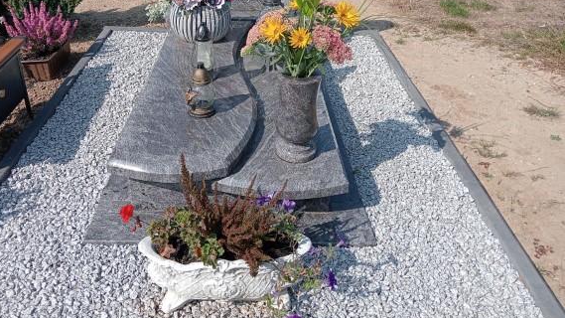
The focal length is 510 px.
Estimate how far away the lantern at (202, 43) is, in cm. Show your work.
Endpoints: (204, 21), (204, 67)
Physical span ≈ 23.0 cm
Apparent span = 67 − 21 = 46 px
Depth = focal length × physical span / apparent span = 510 × 23.0 / 46 = 255.0 cm
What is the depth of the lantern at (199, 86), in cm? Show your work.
Endpoints: (200, 61), (199, 117)
Physical span ≈ 23.6 cm
Apparent span = √((200 − 199)² + (117 − 61)²) = 56 px
Depth = focal length × physical span / apparent span = 510 × 23.6 / 56 = 214.9 cm
